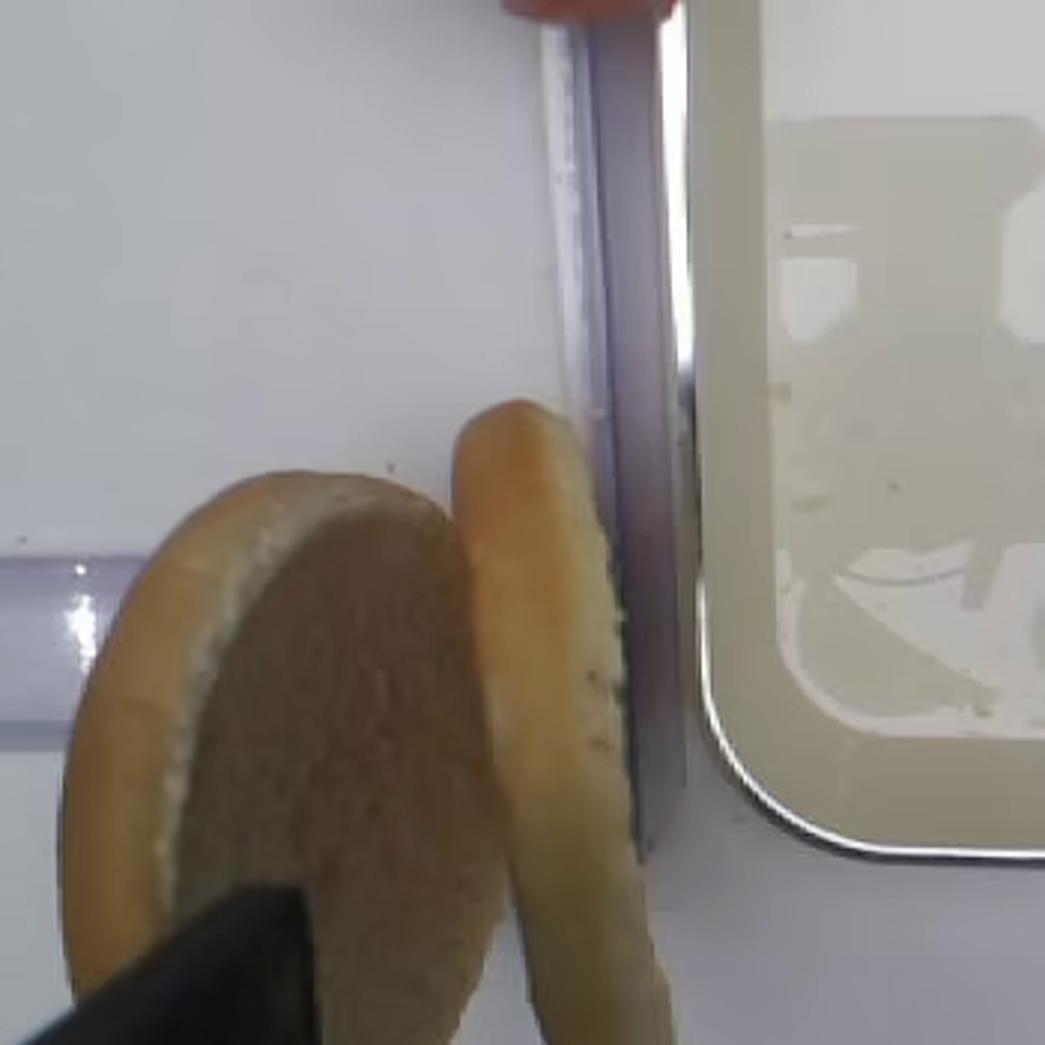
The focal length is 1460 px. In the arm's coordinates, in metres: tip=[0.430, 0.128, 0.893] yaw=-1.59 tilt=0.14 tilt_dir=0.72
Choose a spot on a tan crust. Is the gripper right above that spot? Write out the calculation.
Tan crust: pixel (526, 506)
Where the gripper would land: (769, 629)
Error right in the image: about -0.026 m
Error up in the image: about 0.031 m
Image right, in the arm's axes = (cos(yaw), sin(yaw)) = (cos(-1.59), sin(-1.59)) = (-0.019, -1.000)
Image up, in the arm's axes = (-sin(yaw), cos(yaw)) = (1.000, -0.019)
Move = error right * image right + error up * image up = -0.026 * (-0.019, -1.000) + 0.031 * (1.000, -0.019) = (0.031, 0.025) m
Goal = tip + move = (0.430, 0.128) + (0.031, 0.025) = (0.461, 0.153) m
Distance to move = sqrt(0.031^2 + 0.025^2) = 0.040 m
Lined up (within 0.02 m)? 0.040 >= 0.02, so no
